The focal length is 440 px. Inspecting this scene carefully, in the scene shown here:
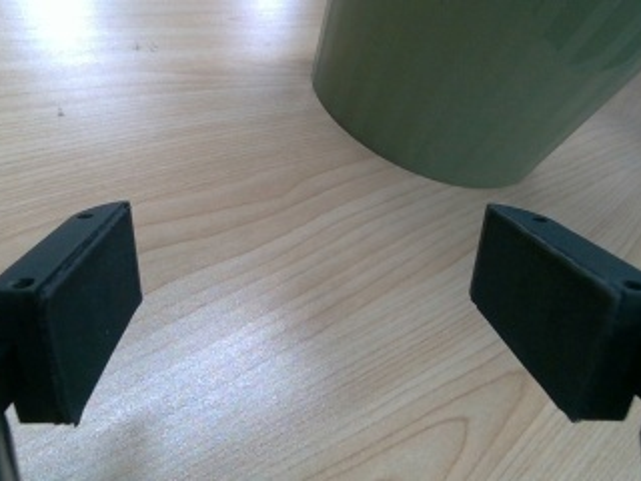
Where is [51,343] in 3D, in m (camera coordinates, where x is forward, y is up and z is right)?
(0.065, -0.016, -0.043)

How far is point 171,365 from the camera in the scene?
143 millimetres

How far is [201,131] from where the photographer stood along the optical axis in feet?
0.732

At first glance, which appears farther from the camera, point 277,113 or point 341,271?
point 277,113

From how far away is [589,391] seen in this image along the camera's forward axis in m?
0.078

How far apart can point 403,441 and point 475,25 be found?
17.1 cm

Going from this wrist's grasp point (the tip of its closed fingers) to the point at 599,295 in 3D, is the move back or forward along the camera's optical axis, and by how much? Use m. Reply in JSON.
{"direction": "back", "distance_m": 0.033}

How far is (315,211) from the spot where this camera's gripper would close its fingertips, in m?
0.104

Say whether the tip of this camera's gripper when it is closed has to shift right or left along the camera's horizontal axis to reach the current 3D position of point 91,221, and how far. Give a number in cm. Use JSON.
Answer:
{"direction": "left", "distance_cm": 4.3}

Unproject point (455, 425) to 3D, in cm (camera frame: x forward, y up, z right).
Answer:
(16.3, -6.8, 4.9)

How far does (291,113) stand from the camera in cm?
25.8

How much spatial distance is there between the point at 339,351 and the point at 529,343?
0.086 m

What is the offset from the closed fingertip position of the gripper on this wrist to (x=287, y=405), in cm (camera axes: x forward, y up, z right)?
(4.0, -6.1, -0.7)

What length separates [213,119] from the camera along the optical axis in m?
0.232

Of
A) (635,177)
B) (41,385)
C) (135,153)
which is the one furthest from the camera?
(635,177)

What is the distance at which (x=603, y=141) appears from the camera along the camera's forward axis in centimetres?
35.8

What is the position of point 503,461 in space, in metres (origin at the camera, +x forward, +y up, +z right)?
(0.160, -0.079, 0.065)

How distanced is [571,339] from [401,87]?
17.3cm

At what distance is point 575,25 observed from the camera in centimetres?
18.5

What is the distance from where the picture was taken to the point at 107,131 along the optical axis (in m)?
0.202

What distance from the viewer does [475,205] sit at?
0.834ft

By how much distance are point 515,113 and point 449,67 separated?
42 millimetres

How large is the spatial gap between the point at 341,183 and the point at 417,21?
0.271 ft

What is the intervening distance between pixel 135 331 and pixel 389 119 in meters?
0.169

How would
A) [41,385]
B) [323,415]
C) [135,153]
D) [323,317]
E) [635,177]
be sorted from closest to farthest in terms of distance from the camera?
[41,385] < [323,415] < [323,317] < [135,153] < [635,177]

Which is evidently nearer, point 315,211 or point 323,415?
point 323,415

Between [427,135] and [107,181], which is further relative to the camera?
[427,135]
